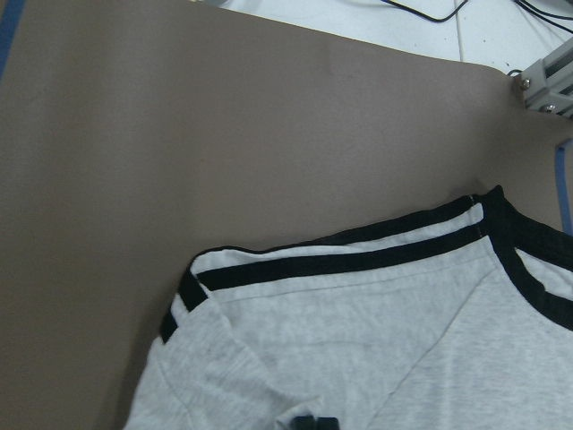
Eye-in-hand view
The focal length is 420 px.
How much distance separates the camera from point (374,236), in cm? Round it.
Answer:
27 cm.
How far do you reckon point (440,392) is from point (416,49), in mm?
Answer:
375 mm.
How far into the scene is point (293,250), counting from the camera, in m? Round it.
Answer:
0.25 m.
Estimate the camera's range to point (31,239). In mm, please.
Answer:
215 mm.
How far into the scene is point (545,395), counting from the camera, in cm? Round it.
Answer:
27 cm.
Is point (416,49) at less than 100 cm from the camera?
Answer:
Yes.
